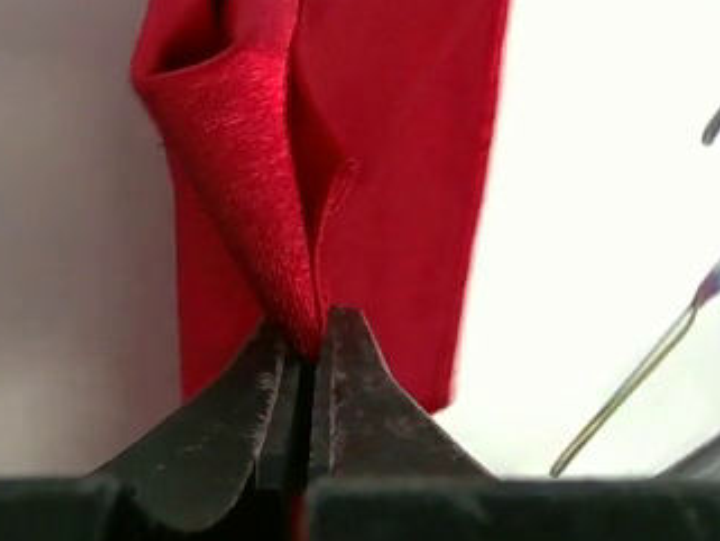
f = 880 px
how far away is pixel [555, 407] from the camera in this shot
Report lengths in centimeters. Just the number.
48.2
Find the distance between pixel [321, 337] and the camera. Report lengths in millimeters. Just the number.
123
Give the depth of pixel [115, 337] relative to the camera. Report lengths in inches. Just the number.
9.7
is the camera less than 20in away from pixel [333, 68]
Yes
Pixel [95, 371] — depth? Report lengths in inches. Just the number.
9.7
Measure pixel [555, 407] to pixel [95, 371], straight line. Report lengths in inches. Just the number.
11.8
